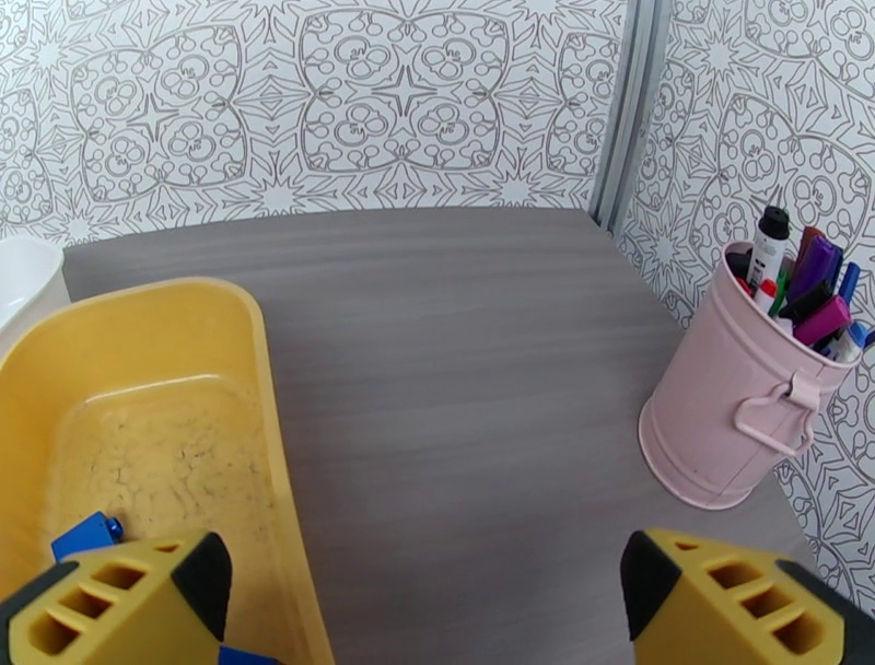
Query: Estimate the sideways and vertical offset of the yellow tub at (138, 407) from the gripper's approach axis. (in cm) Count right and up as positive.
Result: -17.3, -5.3
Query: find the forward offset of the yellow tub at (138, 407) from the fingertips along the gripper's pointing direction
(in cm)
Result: 12.1
